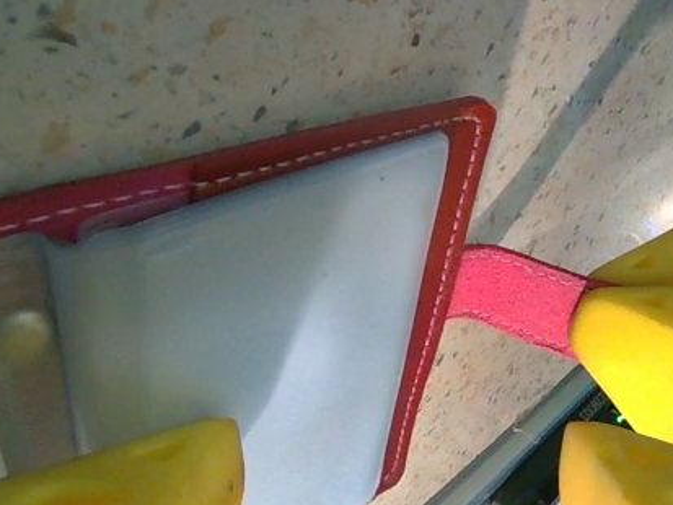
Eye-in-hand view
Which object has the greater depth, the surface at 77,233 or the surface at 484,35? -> the surface at 484,35
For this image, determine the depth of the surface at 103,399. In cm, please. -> approx. 8.1 cm
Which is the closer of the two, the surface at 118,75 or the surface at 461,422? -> the surface at 118,75
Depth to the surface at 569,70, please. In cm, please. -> approx. 13.9 cm
